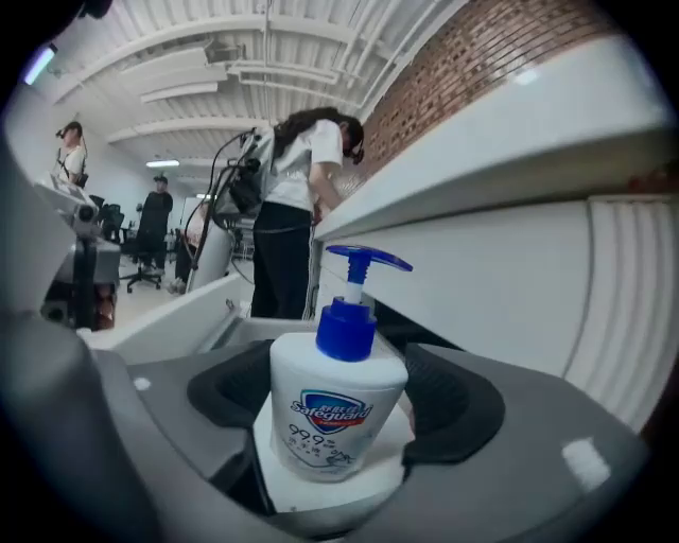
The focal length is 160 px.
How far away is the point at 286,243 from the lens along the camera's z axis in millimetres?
535

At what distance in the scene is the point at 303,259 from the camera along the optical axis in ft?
1.826

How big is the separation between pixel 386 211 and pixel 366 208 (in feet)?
0.102

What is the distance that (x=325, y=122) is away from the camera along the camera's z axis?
1.646 ft

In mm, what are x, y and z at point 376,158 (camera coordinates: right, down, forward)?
(310, -975, 1225)

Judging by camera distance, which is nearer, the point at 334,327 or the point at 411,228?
the point at 334,327

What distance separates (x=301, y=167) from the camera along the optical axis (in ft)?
1.695

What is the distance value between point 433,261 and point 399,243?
0.052 metres

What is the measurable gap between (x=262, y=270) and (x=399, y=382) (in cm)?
61.0

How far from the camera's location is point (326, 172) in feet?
1.711

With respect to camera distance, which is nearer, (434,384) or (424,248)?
(434,384)

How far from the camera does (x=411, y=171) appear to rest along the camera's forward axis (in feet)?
0.332

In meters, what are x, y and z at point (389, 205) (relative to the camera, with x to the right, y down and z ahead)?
(0.043, -0.056, 0.130)

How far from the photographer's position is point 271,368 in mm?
71

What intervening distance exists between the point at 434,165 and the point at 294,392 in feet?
0.479

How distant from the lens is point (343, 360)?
6.9 cm

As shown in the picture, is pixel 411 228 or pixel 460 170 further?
pixel 411 228

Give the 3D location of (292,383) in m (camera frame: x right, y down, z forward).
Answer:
(-0.022, 0.052, 0.063)

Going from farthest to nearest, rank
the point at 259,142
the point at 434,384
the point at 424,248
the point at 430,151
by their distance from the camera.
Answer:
the point at 259,142, the point at 424,248, the point at 430,151, the point at 434,384

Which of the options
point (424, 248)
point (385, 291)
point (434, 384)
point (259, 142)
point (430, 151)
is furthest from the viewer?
point (259, 142)

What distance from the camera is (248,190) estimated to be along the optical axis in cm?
45.8

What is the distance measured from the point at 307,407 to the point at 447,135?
16.5cm

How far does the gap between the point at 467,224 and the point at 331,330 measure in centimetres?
11.1
